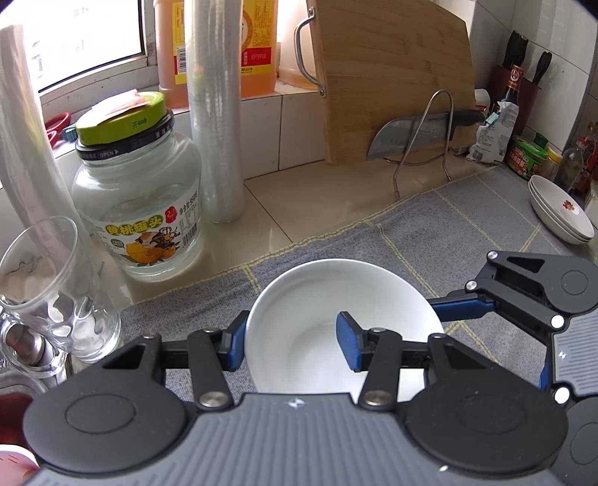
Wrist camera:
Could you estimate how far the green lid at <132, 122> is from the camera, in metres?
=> It's roughly 0.141 metres from the lens.
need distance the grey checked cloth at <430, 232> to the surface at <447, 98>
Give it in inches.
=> That's roughly 8.5 inches.
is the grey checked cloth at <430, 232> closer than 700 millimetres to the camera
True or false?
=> true
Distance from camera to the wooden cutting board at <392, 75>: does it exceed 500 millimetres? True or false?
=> false
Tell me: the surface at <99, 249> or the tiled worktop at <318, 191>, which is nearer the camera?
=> It looks like the surface at <99, 249> is nearer.
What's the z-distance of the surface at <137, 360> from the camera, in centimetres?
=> Around 8.0 centimetres.
